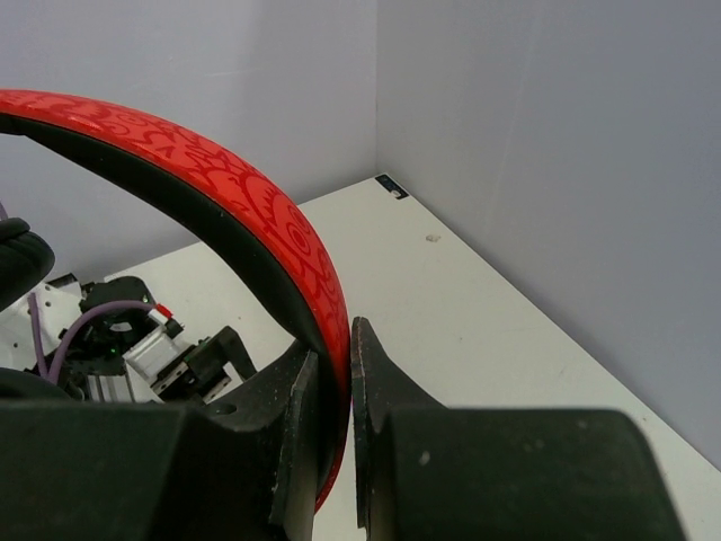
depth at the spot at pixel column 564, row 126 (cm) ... 64.3
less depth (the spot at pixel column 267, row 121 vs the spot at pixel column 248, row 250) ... spot at pixel column 248, row 250
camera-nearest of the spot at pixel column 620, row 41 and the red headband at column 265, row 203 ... red headband at column 265, row 203
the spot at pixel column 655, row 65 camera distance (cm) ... 51.0
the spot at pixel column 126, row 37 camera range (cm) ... 70.0
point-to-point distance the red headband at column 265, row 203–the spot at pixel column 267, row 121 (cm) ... 88.2
